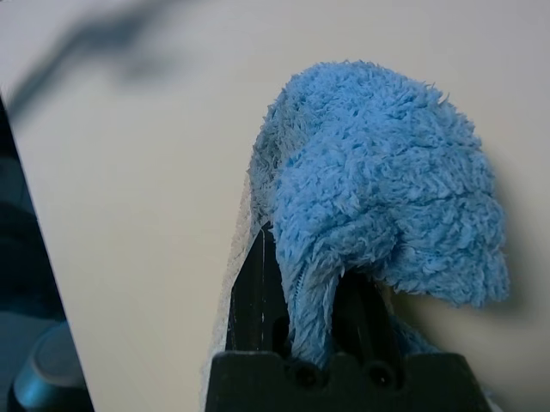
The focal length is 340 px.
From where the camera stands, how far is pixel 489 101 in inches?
4.42

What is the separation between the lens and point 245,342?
0.243 ft

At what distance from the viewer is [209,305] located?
13.7 centimetres

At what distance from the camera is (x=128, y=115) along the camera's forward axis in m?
0.233

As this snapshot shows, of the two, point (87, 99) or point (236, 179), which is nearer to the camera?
point (236, 179)

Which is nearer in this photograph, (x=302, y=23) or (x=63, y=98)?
(x=302, y=23)

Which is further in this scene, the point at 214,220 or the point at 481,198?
the point at 214,220

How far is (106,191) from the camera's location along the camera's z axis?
0.208 metres

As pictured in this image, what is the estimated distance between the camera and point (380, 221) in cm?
8.5

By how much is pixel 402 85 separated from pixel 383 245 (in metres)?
0.043

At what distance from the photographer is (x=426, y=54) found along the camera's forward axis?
132 millimetres

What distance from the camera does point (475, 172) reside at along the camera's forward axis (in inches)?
3.38

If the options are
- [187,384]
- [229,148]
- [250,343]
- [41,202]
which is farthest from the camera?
[41,202]

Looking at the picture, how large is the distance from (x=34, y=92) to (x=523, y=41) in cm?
38.7

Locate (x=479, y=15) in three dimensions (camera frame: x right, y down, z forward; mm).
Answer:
(80, -73, 127)

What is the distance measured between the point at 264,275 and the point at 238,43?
162mm

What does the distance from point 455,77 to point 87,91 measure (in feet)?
0.911

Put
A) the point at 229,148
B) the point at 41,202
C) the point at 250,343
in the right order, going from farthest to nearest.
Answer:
1. the point at 41,202
2. the point at 229,148
3. the point at 250,343

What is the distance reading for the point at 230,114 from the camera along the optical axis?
0.584 ft

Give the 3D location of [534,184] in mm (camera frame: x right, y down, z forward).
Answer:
(77, -6, 97)

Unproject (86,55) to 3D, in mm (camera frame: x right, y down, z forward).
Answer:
(-171, -140, 312)

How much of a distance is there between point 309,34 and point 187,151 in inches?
3.46

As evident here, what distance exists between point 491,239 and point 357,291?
0.116 ft
